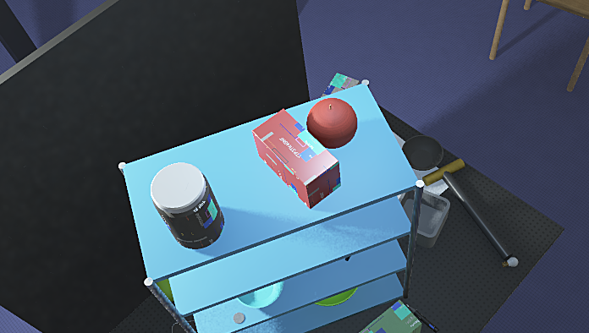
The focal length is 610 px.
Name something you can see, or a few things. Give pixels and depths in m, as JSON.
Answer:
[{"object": "bowl", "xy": [423, 152], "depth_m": 1.608}, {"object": "box", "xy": [297, 158], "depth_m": 0.937}, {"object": "jar", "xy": [187, 205], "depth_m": 0.849}, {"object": "marker", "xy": [424, 319], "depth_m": 1.370}]

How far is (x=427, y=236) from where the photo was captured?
1421 millimetres

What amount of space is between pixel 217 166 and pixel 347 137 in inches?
8.92

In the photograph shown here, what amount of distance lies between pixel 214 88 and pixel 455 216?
0.709 meters

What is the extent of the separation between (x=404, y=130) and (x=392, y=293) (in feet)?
1.544

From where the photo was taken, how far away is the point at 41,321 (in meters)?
1.671

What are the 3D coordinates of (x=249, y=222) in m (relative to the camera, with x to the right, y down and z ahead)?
(-0.072, 0.089, 0.973)

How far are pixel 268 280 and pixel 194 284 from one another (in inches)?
5.35

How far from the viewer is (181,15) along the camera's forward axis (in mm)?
1401

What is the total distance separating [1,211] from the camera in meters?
1.343

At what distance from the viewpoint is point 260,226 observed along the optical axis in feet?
3.175

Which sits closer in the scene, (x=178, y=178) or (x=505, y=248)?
(x=178, y=178)

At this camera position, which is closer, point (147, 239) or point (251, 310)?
point (147, 239)

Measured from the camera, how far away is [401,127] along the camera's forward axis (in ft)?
5.466

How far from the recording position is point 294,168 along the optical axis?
0.928m

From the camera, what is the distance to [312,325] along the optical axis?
1.387 meters

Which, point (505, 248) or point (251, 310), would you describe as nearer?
point (251, 310)

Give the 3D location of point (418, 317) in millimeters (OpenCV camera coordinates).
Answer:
(280, 341, 1378)
